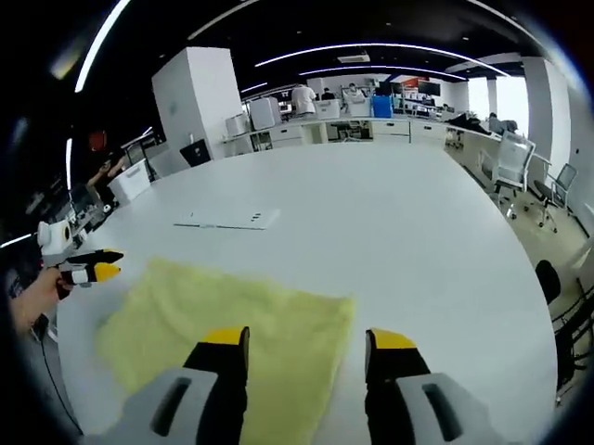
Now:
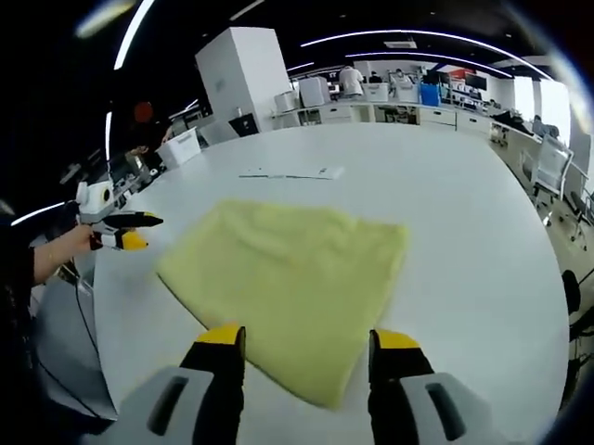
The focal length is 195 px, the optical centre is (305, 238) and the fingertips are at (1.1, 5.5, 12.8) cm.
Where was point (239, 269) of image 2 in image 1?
[165, 358]
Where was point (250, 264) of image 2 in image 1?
[173, 352]
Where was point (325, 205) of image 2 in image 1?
[253, 270]
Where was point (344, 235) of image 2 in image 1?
[270, 317]
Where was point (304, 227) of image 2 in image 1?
[227, 307]
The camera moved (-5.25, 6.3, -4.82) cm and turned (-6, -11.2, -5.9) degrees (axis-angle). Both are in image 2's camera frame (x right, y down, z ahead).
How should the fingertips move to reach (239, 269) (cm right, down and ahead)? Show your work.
Match in image 1: (165, 358)
Lens distortion: too large to triangulate
Estimated depth ≈ 23.6 cm
Right of the camera ≈ -8.3 cm
Down from the camera ≈ 3.9 cm
From the fingertips = (right, down, depth) - fingertips = (-8.3, 3.9, 23.6) - (1.1, 5.5, 12.8) = (-9.4, -1.6, 10.8) cm
If I closed now, would that point be between the fingertips? no
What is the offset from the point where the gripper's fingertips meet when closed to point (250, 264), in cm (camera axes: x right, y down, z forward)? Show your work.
Match in image 1: (173, 352)
Lens distortion: too large to triangulate
Estimated depth ≈ 23.8 cm
Right of the camera ≈ -6.9 cm
Down from the camera ≈ 3.3 cm
From the fingertips = (right, down, depth) - fingertips = (-6.9, 3.3, 23.8) - (1.1, 5.5, 12.8) = (-8.0, -2.2, 11.0) cm
If I closed now, would that point be between the fingertips? no
